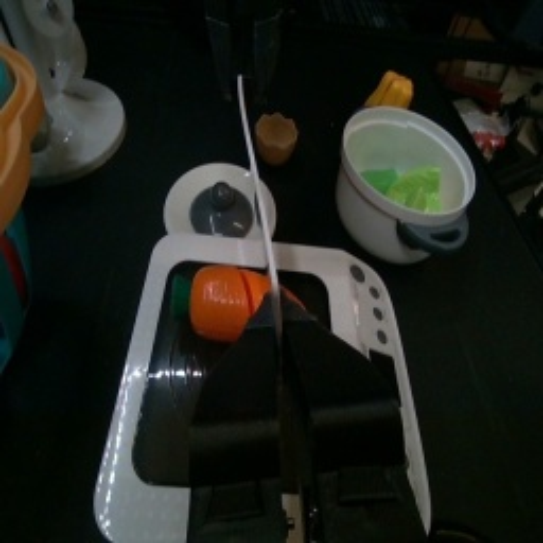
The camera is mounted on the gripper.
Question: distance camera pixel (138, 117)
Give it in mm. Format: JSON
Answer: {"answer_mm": 382}

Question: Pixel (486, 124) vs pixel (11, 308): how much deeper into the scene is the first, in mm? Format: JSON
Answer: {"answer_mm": 551}

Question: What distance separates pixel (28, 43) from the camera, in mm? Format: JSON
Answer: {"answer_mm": 317}

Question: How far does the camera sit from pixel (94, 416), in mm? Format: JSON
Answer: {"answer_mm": 216}

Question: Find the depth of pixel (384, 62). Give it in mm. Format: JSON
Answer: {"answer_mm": 519}

